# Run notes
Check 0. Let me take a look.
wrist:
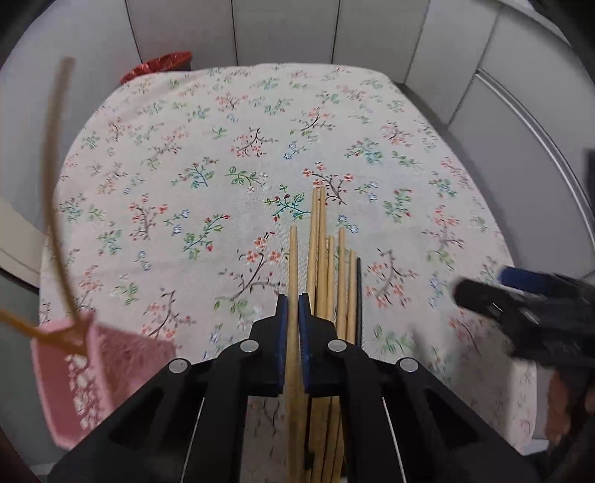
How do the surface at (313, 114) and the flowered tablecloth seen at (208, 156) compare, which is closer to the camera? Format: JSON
{"answer": "flowered tablecloth seen at (208, 156)"}

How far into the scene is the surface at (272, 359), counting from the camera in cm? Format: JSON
{"answer_cm": 7.7}

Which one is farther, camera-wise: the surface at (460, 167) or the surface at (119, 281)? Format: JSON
{"answer": "surface at (460, 167)"}

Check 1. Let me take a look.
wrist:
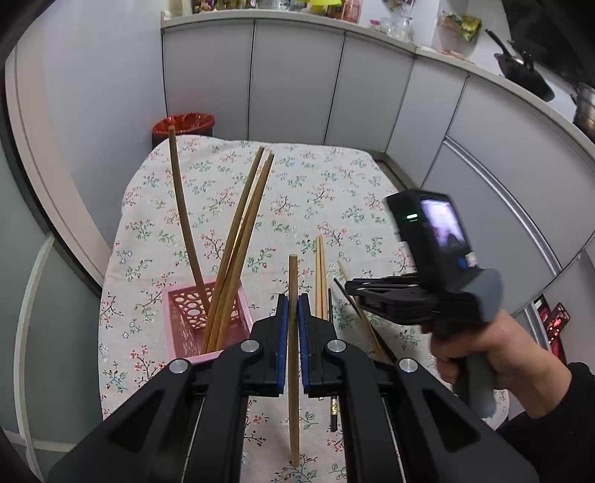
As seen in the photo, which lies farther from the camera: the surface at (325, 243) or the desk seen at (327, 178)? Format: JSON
{"answer": "desk seen at (327, 178)"}

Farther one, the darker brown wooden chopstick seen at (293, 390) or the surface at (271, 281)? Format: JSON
{"answer": "surface at (271, 281)"}

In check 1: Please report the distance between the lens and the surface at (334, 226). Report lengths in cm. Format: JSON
{"answer_cm": 40.4}

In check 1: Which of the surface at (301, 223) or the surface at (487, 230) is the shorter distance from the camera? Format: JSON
{"answer": "surface at (301, 223)"}

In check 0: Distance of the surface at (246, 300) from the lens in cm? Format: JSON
{"answer_cm": 17.7}

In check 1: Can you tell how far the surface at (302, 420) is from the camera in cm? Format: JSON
{"answer_cm": 20.0}

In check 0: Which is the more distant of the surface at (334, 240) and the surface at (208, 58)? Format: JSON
{"answer": "surface at (208, 58)"}

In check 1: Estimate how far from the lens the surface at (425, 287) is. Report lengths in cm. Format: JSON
{"answer_cm": 15.3}

